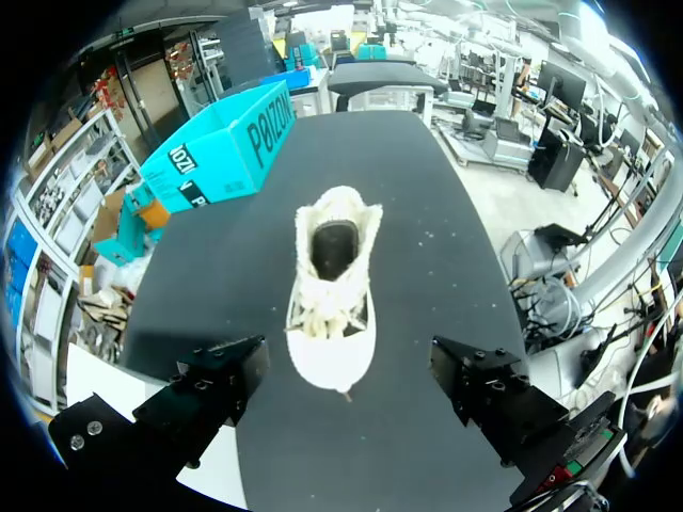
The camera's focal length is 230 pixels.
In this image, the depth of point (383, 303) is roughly 0.273 m.
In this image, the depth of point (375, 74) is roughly 1.084 m.
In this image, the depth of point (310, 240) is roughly 0.225 m.
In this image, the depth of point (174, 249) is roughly 0.368 m.
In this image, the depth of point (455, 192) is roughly 0.372 m.
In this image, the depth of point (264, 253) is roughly 0.333 m.
